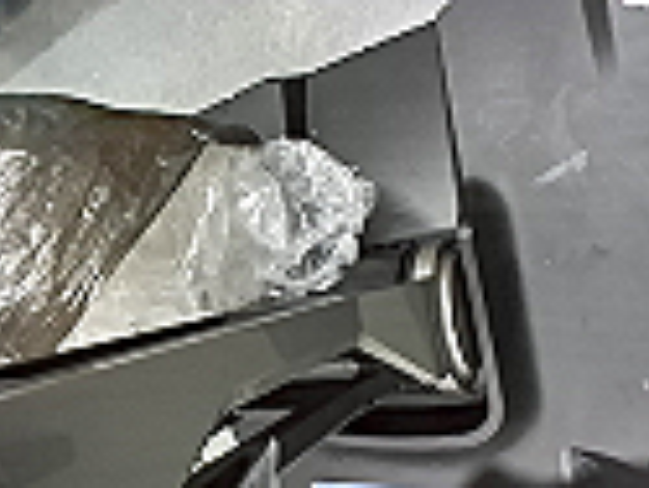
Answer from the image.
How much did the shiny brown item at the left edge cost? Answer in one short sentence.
The photo doesn't show its price, so I can't tell.
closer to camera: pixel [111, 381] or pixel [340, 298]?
pixel [111, 381]
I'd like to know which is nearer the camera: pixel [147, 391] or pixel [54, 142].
pixel [147, 391]
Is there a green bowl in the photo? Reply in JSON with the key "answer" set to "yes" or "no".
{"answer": "no"}
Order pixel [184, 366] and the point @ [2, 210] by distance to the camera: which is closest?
pixel [184, 366]
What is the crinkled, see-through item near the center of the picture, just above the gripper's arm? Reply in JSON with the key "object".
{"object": "clear plastic wrapping"}
